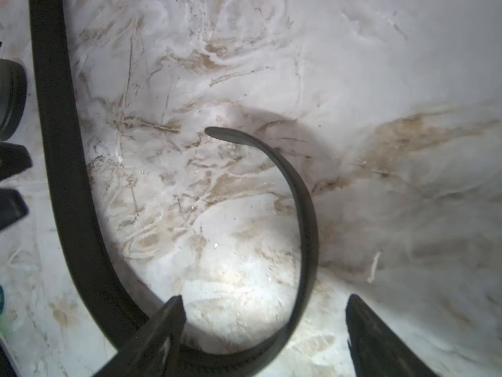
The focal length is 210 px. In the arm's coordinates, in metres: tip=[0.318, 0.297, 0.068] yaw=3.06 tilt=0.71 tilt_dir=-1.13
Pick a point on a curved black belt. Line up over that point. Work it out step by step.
Curved black belt: at (116, 312)
Going straight down, the gripper lands at: (295, 279)
Offset right in the picture ≈ -0.161 m
Offset up in the picture ≈ -0.040 m
Picture right, in the arm's axes = (cos(yaw), sin(yaw)) = (cos(3.06), sin(3.06)) = (-0.997, 0.082)
Picture up, in the arm's axes = (-sin(yaw), cos(yaw)) = (-0.082, -0.997)
Move = offset right × picture right + offset up × picture up = -0.161 × (-0.997, 0.082) + (-0.040) × (-0.082, -0.997) = (0.164, 0.027) m
Goal = tip + move = (0.318, 0.297) + (0.164, 0.027) = (0.482, 0.324) m
Distance to move = √(0.164² + 0.027²) = 0.166 m
Lined up before the move (within 0.02 m)? 0.166 ≥ 0.02, so no
